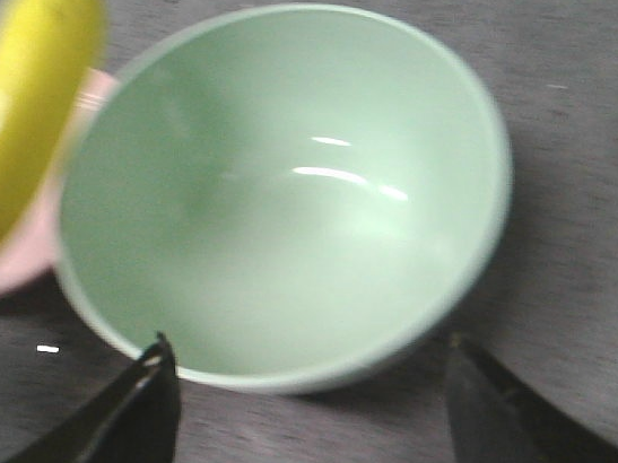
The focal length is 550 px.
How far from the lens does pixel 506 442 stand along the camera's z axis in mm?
92

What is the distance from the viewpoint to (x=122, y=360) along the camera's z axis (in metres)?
0.310

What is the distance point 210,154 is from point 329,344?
0.134m

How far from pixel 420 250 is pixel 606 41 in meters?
0.214

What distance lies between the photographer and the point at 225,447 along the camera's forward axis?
0.900 feet

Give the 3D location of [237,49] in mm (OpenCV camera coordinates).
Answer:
(-39, -100, 302)

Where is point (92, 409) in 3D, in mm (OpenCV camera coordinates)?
(-34, 28, 88)

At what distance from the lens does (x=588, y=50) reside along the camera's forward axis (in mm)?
366

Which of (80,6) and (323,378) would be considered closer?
(323,378)

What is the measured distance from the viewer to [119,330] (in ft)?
0.730

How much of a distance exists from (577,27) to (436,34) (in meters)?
0.093

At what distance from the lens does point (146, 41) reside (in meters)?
0.457

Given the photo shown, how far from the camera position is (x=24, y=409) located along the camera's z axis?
30.4 centimetres

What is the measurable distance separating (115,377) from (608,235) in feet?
0.909

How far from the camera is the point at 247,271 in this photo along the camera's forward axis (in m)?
0.307

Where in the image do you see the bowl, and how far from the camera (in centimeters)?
[288,194], 32.9 centimeters

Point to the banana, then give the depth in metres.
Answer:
[10, 116], 0.215 metres

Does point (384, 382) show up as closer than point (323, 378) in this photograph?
No

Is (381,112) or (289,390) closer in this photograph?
(289,390)
